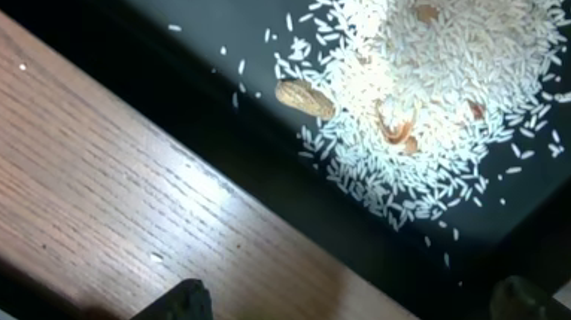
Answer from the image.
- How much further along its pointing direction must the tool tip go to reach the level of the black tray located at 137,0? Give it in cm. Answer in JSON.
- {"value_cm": 14.0}
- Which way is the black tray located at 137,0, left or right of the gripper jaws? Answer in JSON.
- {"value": "left"}
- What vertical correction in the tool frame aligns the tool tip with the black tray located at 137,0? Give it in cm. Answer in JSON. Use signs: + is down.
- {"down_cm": -3.2}
